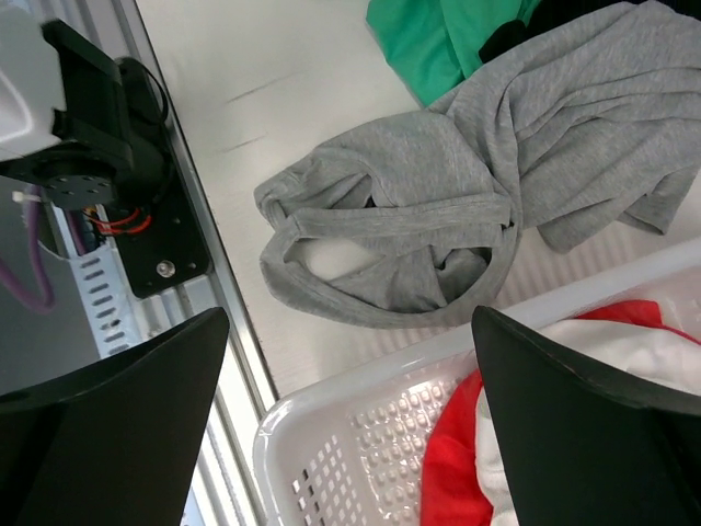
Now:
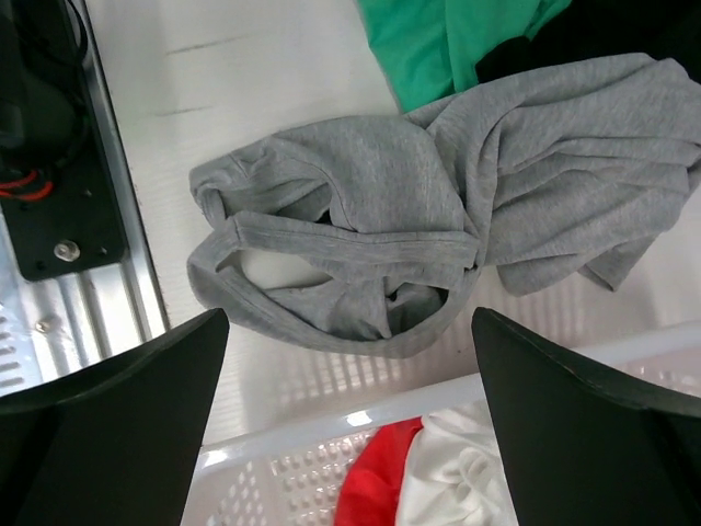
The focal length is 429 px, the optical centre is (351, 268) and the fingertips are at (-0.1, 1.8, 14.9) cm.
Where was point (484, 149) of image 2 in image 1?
[498, 117]
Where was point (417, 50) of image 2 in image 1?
[428, 54]
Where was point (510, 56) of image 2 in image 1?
[507, 38]
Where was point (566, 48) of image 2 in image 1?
[557, 18]
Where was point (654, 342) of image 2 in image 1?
[693, 249]
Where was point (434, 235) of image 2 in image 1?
[466, 198]
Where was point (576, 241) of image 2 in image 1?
[608, 186]
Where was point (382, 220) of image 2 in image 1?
[418, 193]
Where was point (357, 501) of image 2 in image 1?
[442, 470]
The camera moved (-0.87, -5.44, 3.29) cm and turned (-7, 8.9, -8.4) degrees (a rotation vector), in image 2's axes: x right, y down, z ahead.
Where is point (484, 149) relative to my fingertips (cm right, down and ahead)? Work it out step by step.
Match in image 1: (498, 117)
Lens distortion: small
With the camera's turn undone = (498, 117) rotated by (7, -8.9, 8.4) degrees = (456, 83)
Parallax in y = 83 − 149 = -66 px
Pixels from centre = 83 − 268 = -185 px
Depth = (focal length × move down − pixels from centre × move ahead) ÷ parallax = (429 × (-5.44) − (-185) × 3.29) ÷ (-66) = (-2333.76 − (-608.65)) ÷ (-66) = -1725.11 ÷ (-66) = 26.1 cm
Right of the camera = (x − centre x) × depth ÷ focal length = (484 − 351) × 26.1 ÷ 429 = 8.1 cm
Down from the camera = (y − centre y) × depth ÷ focal length = (149 − 268) × 26.1 ÷ 429 = -7.2 cm
Offset = (right, down, depth) − fingertips = (8.1, -7.2, 26.1) − (-0.1, 1.8, 14.9) = (8.2, -9.0, 11.2) cm
If I closed now, would that point be between the fingertips? no
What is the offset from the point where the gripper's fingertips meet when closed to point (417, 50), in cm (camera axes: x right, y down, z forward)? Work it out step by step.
Match in image 1: (428, 54)
Lens distortion: small
With the camera's turn undone = (428, 54) rotated by (7, -8.9, 8.4) degrees = (399, 0)
Parallax in y = 0 − 50 = -50 px
Pixels from centre = 0 − 268 = -268 px
Depth = (focal length × move down − pixels from centre × move ahead) ÷ parallax = (429 × (-5.44) − (-268) × 3.29) ÷ (-50) = (-2333.76 − (-881.72)) ÷ (-50) = -1452.04 ÷ (-50) = 29.0 cm
Right of the camera ≈ 4.5 cm
Down from the camera ≈ -14.9 cm
Offset = (right, down, depth) − fingertips = (4.5, -14.9, 29.0) − (-0.1, 1.8, 14.9) = (4.6, -16.7, 14.1) cm
If I closed now, would that point be between the fingertips? no
